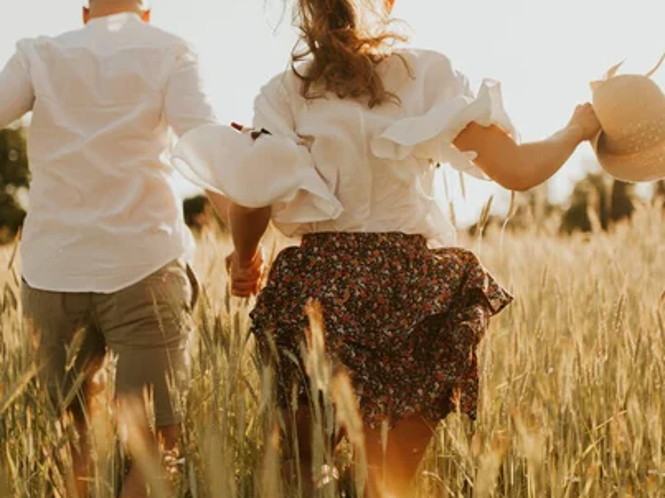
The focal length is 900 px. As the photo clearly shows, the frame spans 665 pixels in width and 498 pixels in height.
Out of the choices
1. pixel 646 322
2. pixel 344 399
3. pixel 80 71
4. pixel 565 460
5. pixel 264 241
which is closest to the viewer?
pixel 344 399

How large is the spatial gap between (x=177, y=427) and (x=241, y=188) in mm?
604

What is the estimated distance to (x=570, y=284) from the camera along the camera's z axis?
288cm

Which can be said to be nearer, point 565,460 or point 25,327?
point 565,460

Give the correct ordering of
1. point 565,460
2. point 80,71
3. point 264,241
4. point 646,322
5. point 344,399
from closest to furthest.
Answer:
point 344,399, point 565,460, point 646,322, point 80,71, point 264,241

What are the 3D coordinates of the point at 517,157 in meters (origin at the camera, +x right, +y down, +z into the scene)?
(0.38, -0.19, 1.84)

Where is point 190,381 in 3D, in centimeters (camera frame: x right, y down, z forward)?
(-30, 28, 189)

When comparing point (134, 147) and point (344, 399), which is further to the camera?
point (134, 147)

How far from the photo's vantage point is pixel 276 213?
190 cm

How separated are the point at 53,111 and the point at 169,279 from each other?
19.3 inches

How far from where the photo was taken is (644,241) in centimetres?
389

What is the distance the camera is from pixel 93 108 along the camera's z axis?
6.99 ft

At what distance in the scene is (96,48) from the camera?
216cm

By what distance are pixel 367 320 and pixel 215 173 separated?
1.45 ft

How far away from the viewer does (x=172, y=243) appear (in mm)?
2178

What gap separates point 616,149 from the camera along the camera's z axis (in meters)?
1.91

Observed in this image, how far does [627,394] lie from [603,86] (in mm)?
691

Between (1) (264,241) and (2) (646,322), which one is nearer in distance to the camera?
(2) (646,322)

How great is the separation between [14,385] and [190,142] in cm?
68

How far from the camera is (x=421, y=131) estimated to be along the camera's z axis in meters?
1.80

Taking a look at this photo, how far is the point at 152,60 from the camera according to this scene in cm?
216

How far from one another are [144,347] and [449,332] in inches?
28.3

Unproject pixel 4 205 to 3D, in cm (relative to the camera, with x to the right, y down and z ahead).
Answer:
(-1429, -190, 3860)
